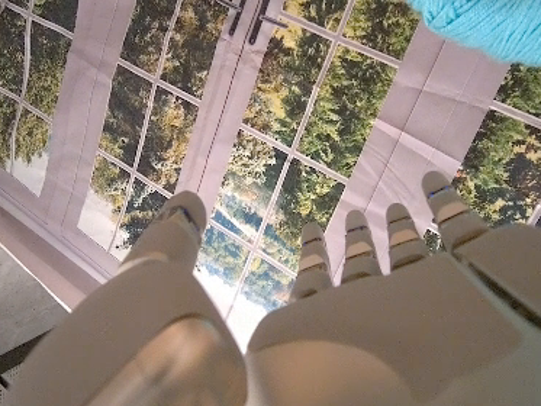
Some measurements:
**Question:** Need depth of pixel 18,284 from the camera.
**Answer:** 1.372 meters.

**Question:** Estimate the distance between the camera and pixel 170,70.
**Answer:** 0.686 meters.

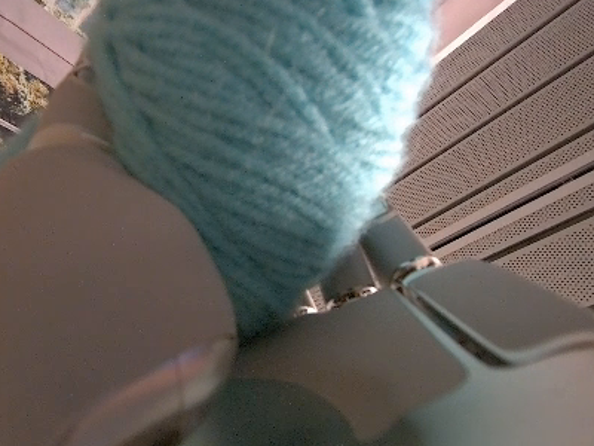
**Question:** Need depth of pixel 529,60 from the camera.
**Answer:** 1.282 meters.

**Question:** Estimate the distance between the camera and pixel 250,11.
**Answer:** 0.069 meters.

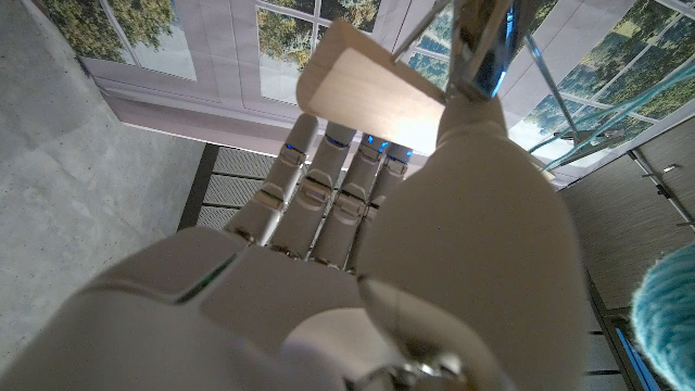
**Question:** Need depth of pixel 105,51 from the camera.
**Answer:** 0.540 meters.

**Question:** Estimate the distance between the camera and pixel 91,154.
**Answer:** 0.699 meters.

